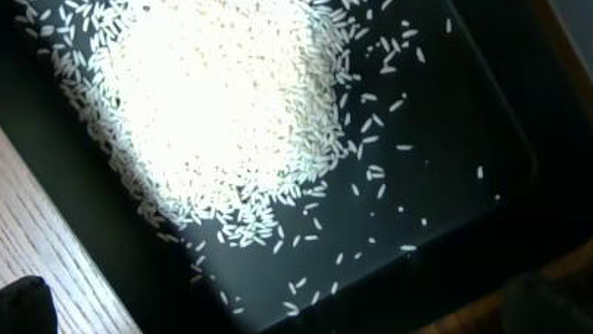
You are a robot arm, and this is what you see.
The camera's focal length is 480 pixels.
Which is farther from the spot the photo was taken from, pixel (83,240) or pixel (159,236)? Tell me briefly.
Of the two, pixel (83,240) and pixel (159,236), the farther is pixel (159,236).
please estimate depth for pixel (133,190)
Tell me briefly.
The camera is separated from pixel (133,190) by 21.7 cm.
How far away from the viewer does pixel (590,58) sit? Tell me briefly.
Pixel (590,58) lies at roughly 19.2 cm from the camera.
Does pixel (80,205) sit beyond the 9 cm mark from the camera?
Yes
is pixel (393,222) closer than 50 cm to the camera
Yes
What is the Euclidean distance between pixel (393,222) and pixel (133,190)? Tell me briefly.
Pixel (393,222) and pixel (133,190) sit about 11.9 cm from each other.
How far off is pixel (275,167) from whoever took this picture? Tell me briefly.
The distance from the camera to pixel (275,167) is 21.4 cm.
